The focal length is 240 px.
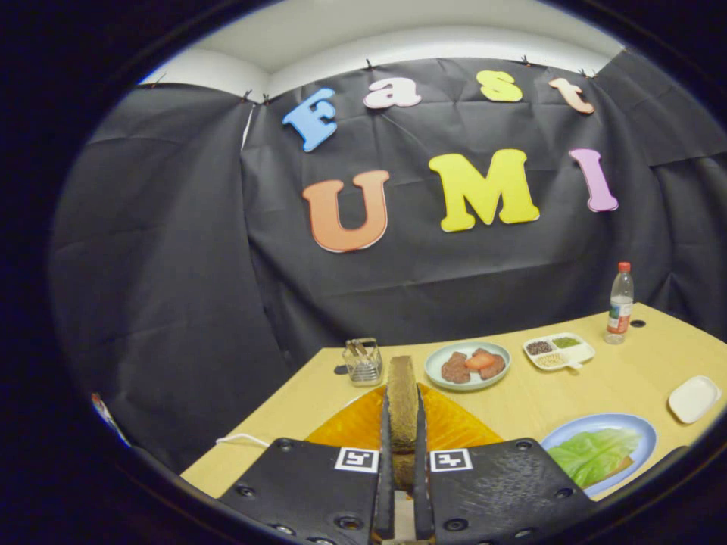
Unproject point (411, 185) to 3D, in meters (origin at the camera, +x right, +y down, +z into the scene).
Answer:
(0.155, -0.347, 0.787)

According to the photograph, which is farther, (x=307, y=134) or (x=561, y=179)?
(x=307, y=134)

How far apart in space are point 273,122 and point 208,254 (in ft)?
2.369

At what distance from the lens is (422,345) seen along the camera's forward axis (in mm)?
708

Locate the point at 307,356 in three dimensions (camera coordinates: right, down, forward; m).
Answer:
(-0.251, 0.398, 0.952)

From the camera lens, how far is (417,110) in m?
0.728

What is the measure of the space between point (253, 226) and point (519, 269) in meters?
0.999

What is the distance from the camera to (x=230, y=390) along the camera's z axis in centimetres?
65.9

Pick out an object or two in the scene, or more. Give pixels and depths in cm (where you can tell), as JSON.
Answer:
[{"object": "small white dish", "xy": [693, 398]}, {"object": "orange tray", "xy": [451, 428]}, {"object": "blue plate", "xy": [644, 428]}, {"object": "bottle", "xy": [620, 301], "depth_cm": 31.8}, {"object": "leafy greens", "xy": [591, 453]}, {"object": "table", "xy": [648, 363]}]

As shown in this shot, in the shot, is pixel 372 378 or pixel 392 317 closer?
pixel 372 378

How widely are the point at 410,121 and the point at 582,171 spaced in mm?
715

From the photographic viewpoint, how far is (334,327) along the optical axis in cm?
92.1

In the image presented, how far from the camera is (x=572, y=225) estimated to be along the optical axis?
0.622 m

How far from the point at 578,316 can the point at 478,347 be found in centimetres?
52.7

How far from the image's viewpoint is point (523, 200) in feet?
2.232

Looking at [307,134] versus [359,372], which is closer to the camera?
[359,372]

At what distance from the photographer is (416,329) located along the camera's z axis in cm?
84.2

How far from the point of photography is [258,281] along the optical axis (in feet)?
2.979
